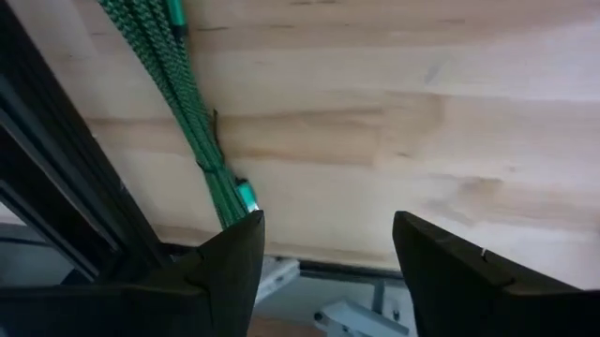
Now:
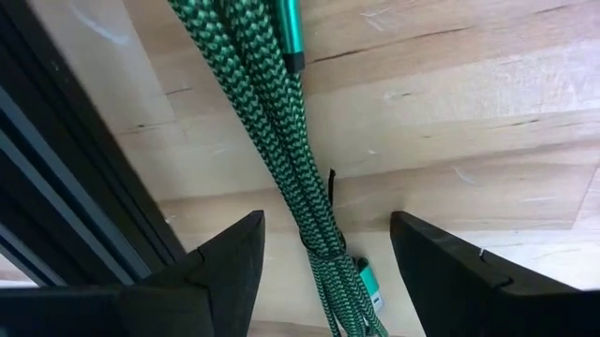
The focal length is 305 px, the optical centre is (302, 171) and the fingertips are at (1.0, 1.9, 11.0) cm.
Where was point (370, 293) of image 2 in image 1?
[248, 204]
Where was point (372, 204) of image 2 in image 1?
[245, 137]
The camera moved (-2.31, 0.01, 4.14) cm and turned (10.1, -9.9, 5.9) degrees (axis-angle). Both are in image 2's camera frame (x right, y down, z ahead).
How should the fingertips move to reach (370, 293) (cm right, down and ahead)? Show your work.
Same point in image 1: (248, 204)
Lens distortion: small
Without the rotation = (248, 204) rotated by (-10.1, 9.9, -5.9) degrees = (307, 262)
Shift in x = 307 - 370 = -63 px
Pixels from centre = 307 - 302 = 5 px
Depth = (focal length * move right - pixels from centre * move ahead) / shift = (305 * (-2.31) - 5 * 4.14) / (-63) = (-704.55 - 20.7) / (-63) = -725.25 / (-63) = 11.5 cm
Right of the camera = (x - centre x) * depth / focal length = (370 - 302) * 11.5 / 305 = 2.6 cm
Down from the camera = (y - centre y) * depth / focal length = (293 - 171) * 11.5 / 305 = 4.6 cm
From the fingertips = (right, down, depth) - fingertips = (2.6, 4.6, 11.5) - (1.0, 1.9, 11.0) = (1.6, 2.7, 0.5) cm
Is that point where the fingertips would close? no
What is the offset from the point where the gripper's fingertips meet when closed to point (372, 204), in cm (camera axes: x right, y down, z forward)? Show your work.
Same point in image 1: (245, 137)
Lens distortion: small
Without the rotation = (245, 137) rotated by (-10.1, 9.9, -5.9) degrees = (298, 194)
Shift in x = 298 - 372 = -74 px
Pixels from centre = 298 - 302 = -4 px
Depth = (focal length * move right - pixels from centre * move ahead) / shift = (305 * (-2.31) - (-4) * 4.14) / (-74) = (-704.55 - (-16.56)) / (-74) = -687.99 / (-74) = 9.3 cm
Right of the camera = (x - centre x) * depth / focal length = (372 - 302) * 9.3 / 305 = 2.1 cm
Down from the camera = (y - centre y) * depth / focal length = (204 - 171) * 9.3 / 305 = 1.0 cm
From the fingertips = (right, down, depth) - fingertips = (2.1, 1.0, 9.3) - (1.0, 1.9, 11.0) = (1.1, -0.9, -1.7) cm
Is that point where the fingertips would close? maybe
